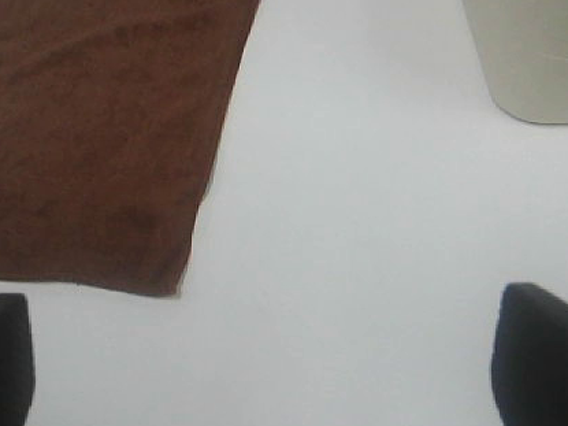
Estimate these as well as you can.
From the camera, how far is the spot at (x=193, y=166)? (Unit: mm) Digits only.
416
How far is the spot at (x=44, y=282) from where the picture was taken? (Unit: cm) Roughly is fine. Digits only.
38
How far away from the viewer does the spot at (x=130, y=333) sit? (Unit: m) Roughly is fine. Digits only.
0.38
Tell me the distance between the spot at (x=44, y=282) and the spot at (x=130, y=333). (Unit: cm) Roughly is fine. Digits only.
6
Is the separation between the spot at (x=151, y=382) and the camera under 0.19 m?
Nope
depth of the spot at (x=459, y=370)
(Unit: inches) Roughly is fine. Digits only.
14
